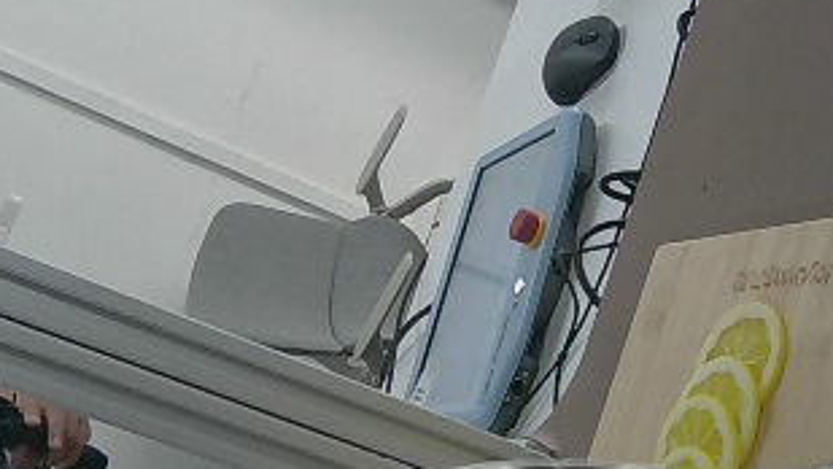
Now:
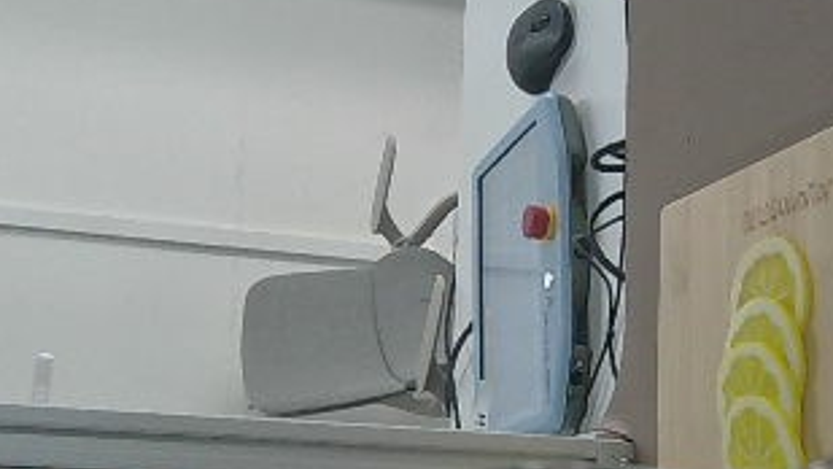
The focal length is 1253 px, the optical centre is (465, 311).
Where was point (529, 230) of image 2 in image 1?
[516, 232]
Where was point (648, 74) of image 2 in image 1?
[684, 114]
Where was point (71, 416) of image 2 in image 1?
[24, 265]
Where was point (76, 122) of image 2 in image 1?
out of view
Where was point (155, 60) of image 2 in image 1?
out of view
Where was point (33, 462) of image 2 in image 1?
out of view
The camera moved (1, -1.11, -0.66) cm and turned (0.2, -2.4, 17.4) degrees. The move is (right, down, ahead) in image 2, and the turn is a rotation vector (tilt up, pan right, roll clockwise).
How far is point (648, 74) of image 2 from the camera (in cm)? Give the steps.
In image 1: (684, 114)
Lens distortion: small
Corrected for the turn = (684, 114) rotated by (-0.2, 2.4, -17.4) degrees = (669, 52)
Parallax in y = 52 - 74 = -22 px
Pixels from centre = 52 - 311 = -259 px
Depth = (focal length * move down - pixels from centre * move ahead) / parallax = (1253 * (-1.11) - (-259) * (-0.66)) / (-22) = (-1390.83 - 170.94) / (-22) = -1561.77 / (-22) = 71.0 cm
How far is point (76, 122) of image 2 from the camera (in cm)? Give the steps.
In image 1: out of view, so can't triangulate
Estimated depth: about 253.1 cm
